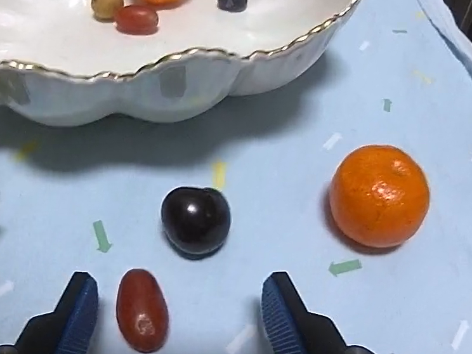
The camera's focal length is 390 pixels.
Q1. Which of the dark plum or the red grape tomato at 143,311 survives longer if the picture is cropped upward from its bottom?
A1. the dark plum

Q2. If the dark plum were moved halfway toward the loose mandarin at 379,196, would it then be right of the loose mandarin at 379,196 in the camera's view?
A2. no

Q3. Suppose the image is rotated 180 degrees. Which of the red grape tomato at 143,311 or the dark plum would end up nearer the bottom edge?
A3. the dark plum

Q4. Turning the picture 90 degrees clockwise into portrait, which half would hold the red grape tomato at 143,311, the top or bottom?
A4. top

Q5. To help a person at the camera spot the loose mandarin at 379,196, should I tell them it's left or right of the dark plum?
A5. right

